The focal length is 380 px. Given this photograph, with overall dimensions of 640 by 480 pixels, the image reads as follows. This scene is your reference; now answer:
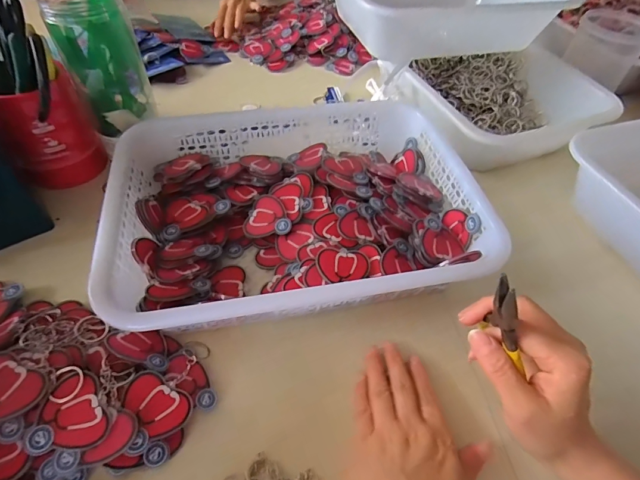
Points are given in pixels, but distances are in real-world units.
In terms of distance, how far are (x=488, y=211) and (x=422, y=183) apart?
0.281 feet

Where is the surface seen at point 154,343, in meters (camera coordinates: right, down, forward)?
(-0.144, 0.090, 0.331)

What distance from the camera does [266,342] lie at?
35.4 cm

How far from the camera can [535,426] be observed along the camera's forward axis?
240mm

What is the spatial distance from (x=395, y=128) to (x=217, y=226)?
0.254m

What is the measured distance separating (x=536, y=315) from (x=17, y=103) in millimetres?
510

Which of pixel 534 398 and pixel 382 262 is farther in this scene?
pixel 382 262

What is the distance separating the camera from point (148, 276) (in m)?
0.364

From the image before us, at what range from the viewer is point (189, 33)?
2.325 ft

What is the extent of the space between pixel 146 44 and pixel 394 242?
0.562m

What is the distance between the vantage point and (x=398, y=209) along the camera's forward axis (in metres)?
0.408

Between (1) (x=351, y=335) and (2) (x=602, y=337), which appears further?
(2) (x=602, y=337)

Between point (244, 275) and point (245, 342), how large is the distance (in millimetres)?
73

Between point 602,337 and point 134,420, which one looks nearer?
point 134,420

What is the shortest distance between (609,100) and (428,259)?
0.394m

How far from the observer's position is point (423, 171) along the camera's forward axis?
0.453 meters

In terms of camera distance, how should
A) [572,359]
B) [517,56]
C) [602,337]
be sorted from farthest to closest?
[517,56] → [602,337] → [572,359]

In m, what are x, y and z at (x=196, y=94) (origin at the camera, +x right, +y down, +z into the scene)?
(-0.207, -0.245, 0.641)

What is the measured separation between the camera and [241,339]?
0.356 metres

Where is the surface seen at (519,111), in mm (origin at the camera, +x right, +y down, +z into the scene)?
(303, -196, 579)

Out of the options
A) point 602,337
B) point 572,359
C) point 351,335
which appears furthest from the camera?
point 602,337

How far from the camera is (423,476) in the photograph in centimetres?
25.8

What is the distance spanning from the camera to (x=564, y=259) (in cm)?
47.3
